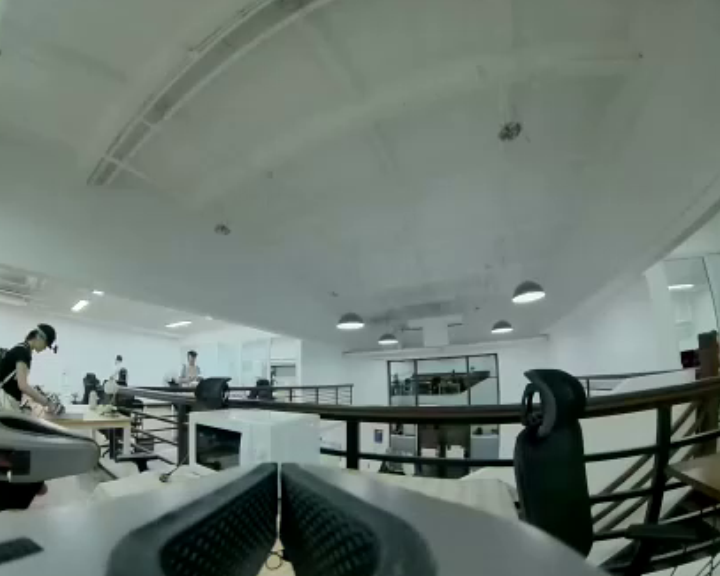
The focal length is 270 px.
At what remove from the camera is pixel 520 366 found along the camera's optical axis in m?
6.23

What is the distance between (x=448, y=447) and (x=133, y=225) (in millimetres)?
7828

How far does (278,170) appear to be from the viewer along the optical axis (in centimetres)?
285.8

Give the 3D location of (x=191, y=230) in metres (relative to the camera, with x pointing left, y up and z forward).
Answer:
(2.081, 0.809, 2.967)

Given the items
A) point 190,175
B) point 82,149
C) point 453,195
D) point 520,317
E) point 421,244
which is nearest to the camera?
point 82,149

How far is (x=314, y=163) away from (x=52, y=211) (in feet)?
9.55

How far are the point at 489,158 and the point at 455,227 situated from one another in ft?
3.97

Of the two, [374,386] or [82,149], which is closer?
[82,149]

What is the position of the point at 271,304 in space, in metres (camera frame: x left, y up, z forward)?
(1.460, -0.264, 4.290)

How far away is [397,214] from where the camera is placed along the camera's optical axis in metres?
3.75

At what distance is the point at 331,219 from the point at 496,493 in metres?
3.50

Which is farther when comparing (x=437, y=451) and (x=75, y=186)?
(x=437, y=451)

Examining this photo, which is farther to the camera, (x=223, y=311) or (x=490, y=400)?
(x=490, y=400)

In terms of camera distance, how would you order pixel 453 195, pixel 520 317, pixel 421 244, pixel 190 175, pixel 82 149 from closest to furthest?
pixel 82 149 < pixel 190 175 < pixel 453 195 < pixel 421 244 < pixel 520 317

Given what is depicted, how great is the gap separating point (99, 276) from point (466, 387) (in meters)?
7.52

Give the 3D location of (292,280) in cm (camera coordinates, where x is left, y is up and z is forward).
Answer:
(115.3, 15.3, 458.0)

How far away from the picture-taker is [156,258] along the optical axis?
2.63 meters

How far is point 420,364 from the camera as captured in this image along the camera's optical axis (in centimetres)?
672.0

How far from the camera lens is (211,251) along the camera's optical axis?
3.23 m

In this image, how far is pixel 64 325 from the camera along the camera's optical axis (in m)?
3.52

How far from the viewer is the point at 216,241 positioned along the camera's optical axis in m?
3.28

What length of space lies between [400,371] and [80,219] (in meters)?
6.87

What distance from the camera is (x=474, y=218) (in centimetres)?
382.6
